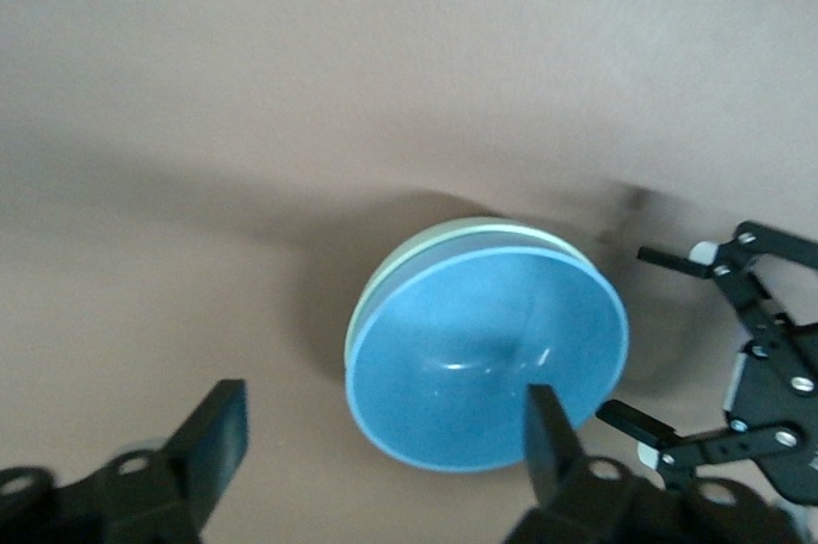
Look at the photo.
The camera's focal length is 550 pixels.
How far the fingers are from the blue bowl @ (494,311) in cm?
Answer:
Around 14.7 cm to the blue bowl @ (494,311).
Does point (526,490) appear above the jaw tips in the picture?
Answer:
No.
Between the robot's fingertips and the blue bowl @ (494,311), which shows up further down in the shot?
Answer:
In the shot, the robot's fingertips appear further down.
